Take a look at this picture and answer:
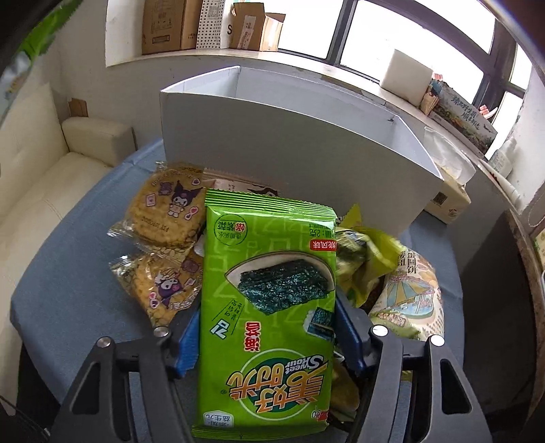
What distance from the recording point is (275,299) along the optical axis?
9.8 centimetres

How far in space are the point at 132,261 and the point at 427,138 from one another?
0.453 m

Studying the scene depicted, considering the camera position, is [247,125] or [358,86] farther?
[358,86]

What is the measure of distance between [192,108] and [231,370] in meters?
0.200

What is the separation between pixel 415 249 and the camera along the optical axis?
244 millimetres

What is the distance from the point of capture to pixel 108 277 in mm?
156

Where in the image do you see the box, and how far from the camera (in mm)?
(289, 136), 159 mm

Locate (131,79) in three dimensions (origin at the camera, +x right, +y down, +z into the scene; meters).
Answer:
(-0.444, -0.507, 0.426)

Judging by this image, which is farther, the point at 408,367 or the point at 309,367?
the point at 309,367

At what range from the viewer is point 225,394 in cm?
7.8

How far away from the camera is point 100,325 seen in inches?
5.04

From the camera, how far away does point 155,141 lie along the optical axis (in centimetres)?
29.6

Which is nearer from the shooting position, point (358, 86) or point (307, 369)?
point (307, 369)

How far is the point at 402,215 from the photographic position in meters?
0.182

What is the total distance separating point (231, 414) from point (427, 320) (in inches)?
4.48

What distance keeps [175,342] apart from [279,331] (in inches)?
1.89

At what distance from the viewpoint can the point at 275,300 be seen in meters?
0.097

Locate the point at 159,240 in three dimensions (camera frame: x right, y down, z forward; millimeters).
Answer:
(-87, 3, 151)
